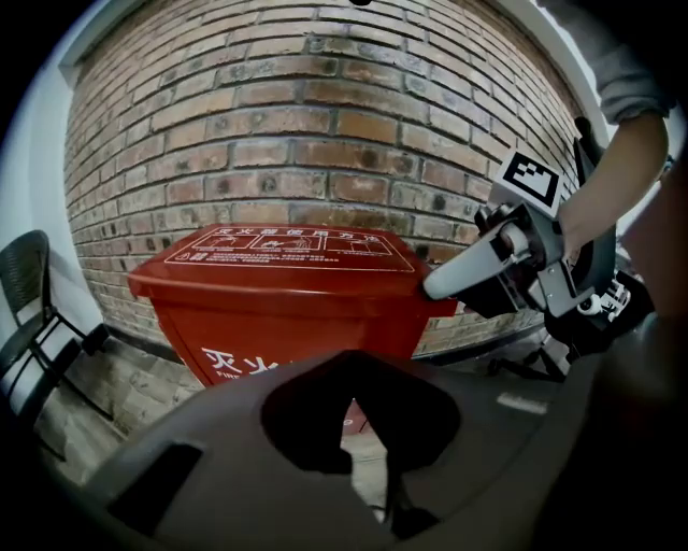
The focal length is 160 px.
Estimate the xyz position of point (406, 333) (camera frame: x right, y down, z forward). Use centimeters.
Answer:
(6.7, 6.6, 16.8)

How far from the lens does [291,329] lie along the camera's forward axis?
0.14 m

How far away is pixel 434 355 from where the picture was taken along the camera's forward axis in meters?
0.55

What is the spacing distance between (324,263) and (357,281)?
4.1 cm

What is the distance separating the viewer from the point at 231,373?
6.81 inches

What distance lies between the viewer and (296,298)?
12.1 cm

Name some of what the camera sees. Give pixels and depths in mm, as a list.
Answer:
- box (285, 285): 122 mm

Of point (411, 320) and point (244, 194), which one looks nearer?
point (411, 320)

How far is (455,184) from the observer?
0.29 meters

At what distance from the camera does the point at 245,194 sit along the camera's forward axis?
0.854ft

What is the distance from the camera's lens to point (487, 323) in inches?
21.52

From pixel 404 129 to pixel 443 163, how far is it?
107 mm

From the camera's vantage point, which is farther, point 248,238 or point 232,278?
point 248,238

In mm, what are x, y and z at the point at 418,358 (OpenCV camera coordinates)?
(273, 322, 543)

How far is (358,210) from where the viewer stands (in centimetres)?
30.2

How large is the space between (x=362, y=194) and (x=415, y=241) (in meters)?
0.16

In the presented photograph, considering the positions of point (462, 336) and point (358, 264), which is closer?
point (358, 264)

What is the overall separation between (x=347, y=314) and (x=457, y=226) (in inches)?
14.44
